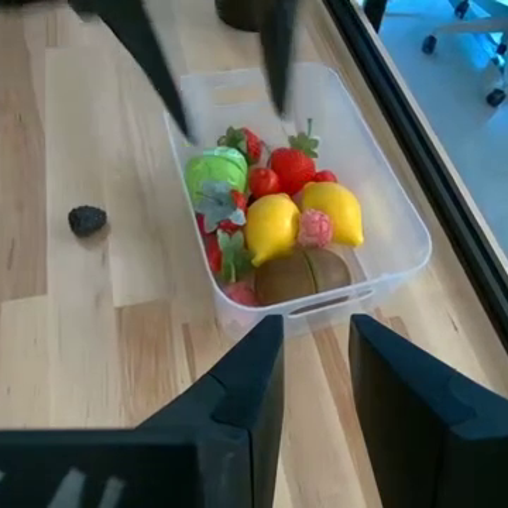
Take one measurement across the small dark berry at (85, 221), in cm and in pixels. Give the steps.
Actual size ~ 2.6 cm
Edge pixels: (68, 221), (106, 221)
Apparent size = 106 - 68 = 38 px
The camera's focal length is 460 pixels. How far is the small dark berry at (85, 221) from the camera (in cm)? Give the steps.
Distance = focal length * actual size / apparent size = 460 * 2.6 / 38 = 31.5 cm
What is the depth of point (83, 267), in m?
0.33
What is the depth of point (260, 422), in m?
0.07
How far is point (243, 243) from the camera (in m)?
0.33
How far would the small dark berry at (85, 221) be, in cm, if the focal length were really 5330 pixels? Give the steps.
Distance = focal length * actual size / apparent size = 5330 * 2.6 / 38 = 364.7 cm
